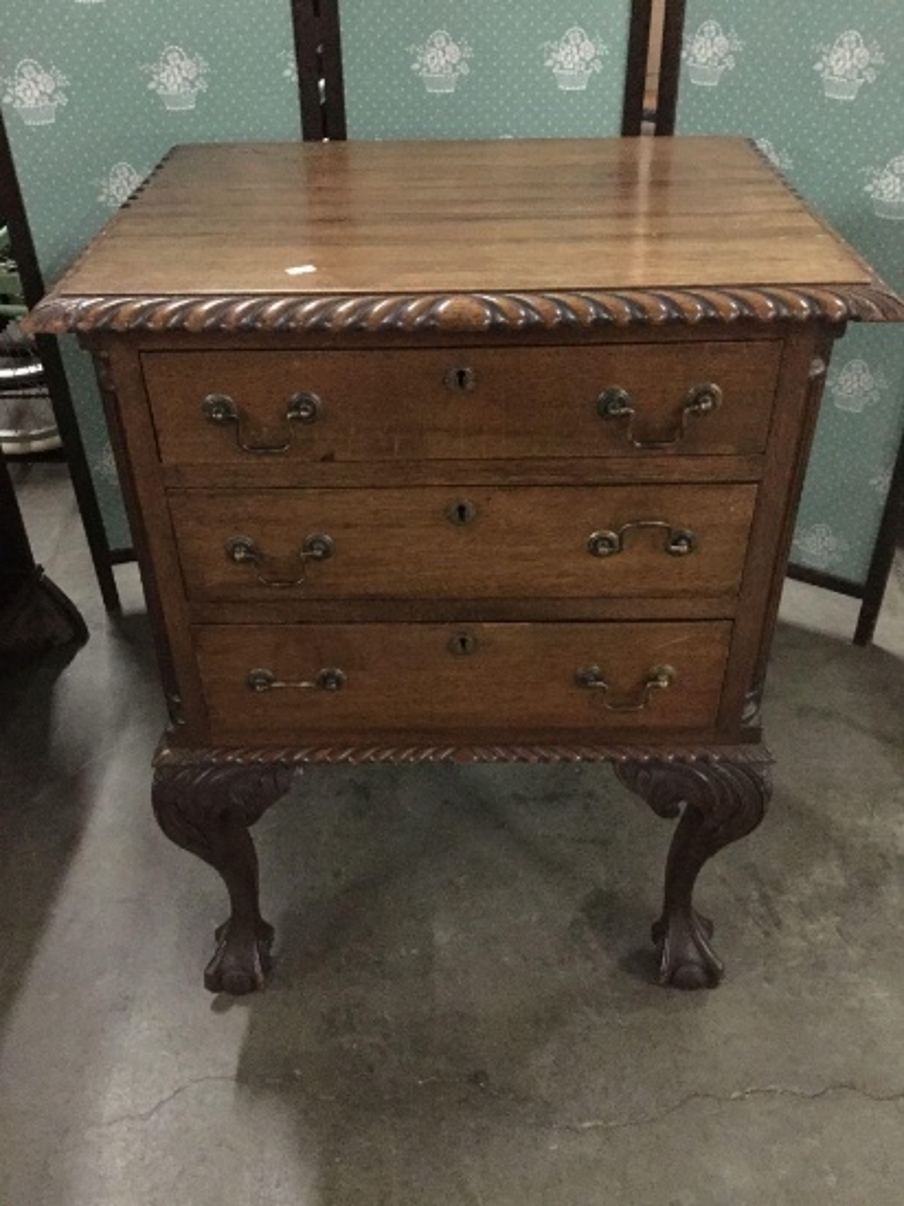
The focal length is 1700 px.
distance the carved rope edge molding @ (461, 757) to the middle drawer @ (464, 542)	0.8 feet
distance the top drawer @ (464, 404) to the carved claw foot @ (696, 843)	1.8 feet
the carved claw foot @ (696, 843) or the middle drawer @ (464, 542) farther away	The carved claw foot
approx. length of the middle drawer @ (464, 542)	1.6 feet
estimated width of the carved claw foot @ (696, 843)	0.5 feet
the carved rope edge molding @ (461, 757) max extent	1.9 feet
